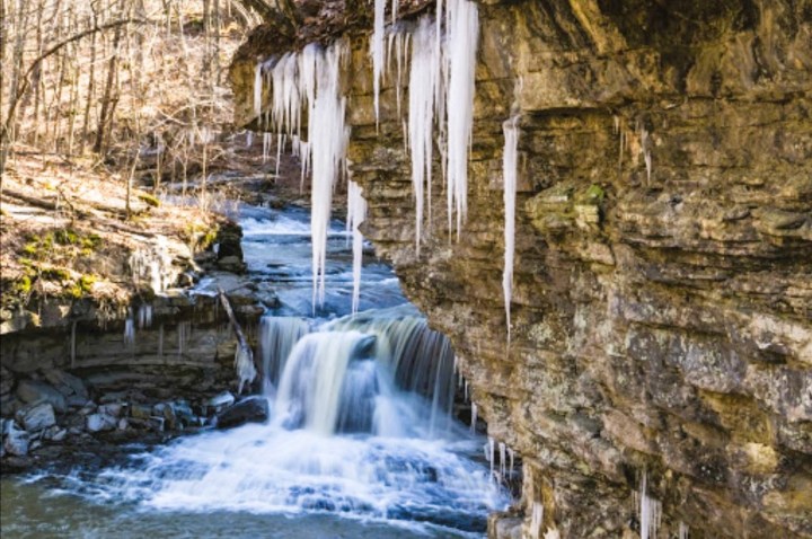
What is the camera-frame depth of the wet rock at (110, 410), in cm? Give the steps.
Edge pixels: (98, 408), (122, 411)
Physical size across the view ≈ 36.0 cm
Size in the image = √((122 − 98)² + (411 − 408)²) = 24 px
Focal length ≈ 880 px
Distance from the camera = focal length × physical size ÷ size in the image = 880 × 36.0 ÷ 24 = 1320.0 cm
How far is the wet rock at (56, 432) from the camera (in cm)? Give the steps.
Edge pixels: (43, 433), (67, 433)
Physical size across the view ≈ 33.5 cm
Size in the image = 67 − 43 = 24 px
Distance from the camera = focal length × physical size ÷ size in the image = 880 × 33.5 ÷ 24 = 1228.3 cm
